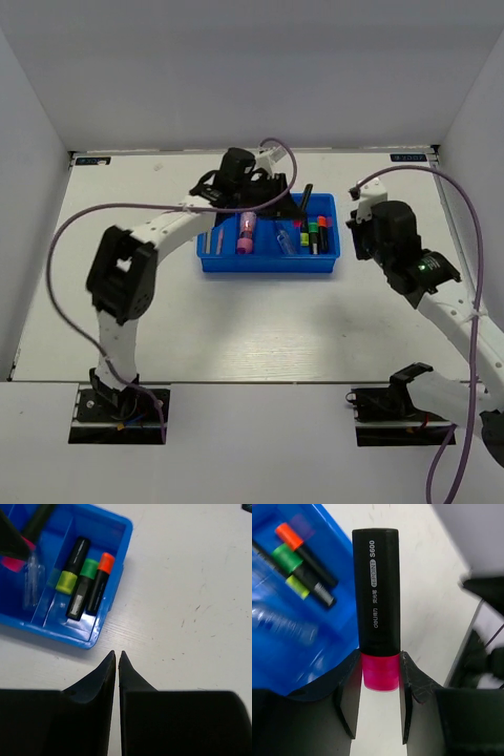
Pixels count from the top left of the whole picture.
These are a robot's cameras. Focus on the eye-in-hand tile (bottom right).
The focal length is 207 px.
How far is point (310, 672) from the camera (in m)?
0.296
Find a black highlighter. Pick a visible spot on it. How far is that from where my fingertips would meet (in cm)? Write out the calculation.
Where the fingertips would meet: at (380, 655), depth ≈ 14.9 cm
Black highlighter: at (377, 588), depth ≈ 11.4 cm
Forward = object depth - fingertip depth = 11.4 - 14.9 = -3.5 cm
Right of the fingertips ≈ -0.1 cm
Down from the fingertips ≈ -4.1 cm
Total distance = √(forward² + right² + down²) = √((-3.5)² + (-0.1)² + (-4.1)²) = 5.4 cm
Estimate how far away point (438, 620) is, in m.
0.491
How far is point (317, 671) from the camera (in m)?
0.299
